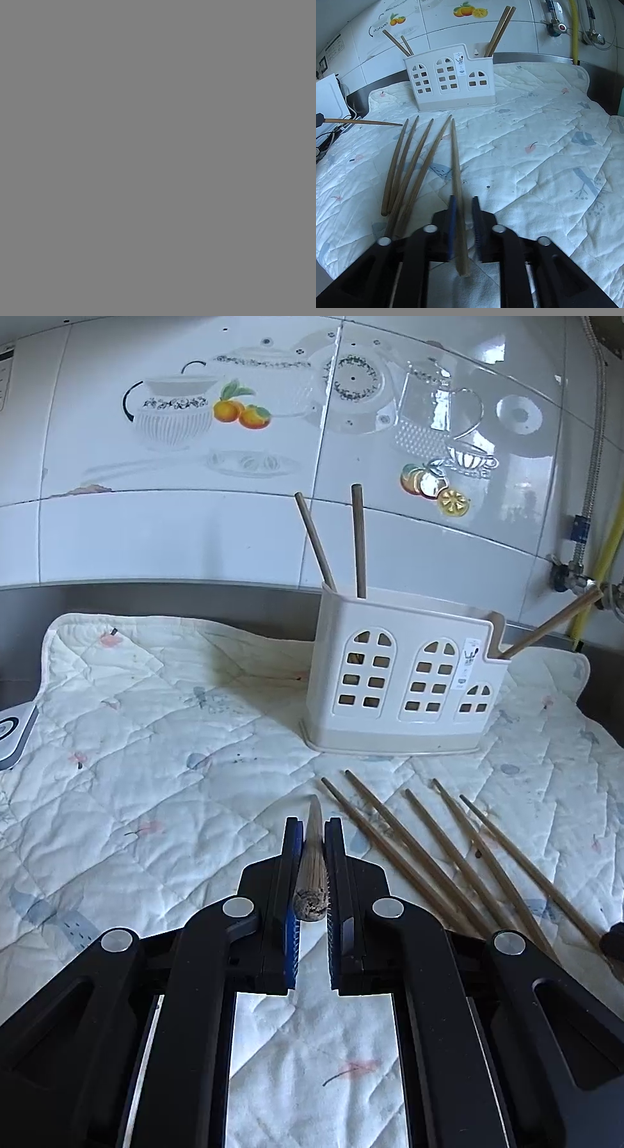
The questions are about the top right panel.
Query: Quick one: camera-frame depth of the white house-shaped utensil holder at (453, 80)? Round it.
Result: 11 in
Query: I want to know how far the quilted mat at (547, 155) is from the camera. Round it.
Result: 7 in
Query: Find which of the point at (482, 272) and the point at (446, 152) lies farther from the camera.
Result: The point at (446, 152)
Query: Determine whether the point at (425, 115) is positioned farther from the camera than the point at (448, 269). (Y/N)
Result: Y
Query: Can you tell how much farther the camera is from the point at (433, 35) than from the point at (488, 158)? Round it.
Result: 7 in
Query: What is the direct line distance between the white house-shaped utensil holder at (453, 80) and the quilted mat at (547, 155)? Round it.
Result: 9 in
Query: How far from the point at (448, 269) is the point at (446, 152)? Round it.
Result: 6 in
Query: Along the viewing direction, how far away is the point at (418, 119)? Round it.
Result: 12 in
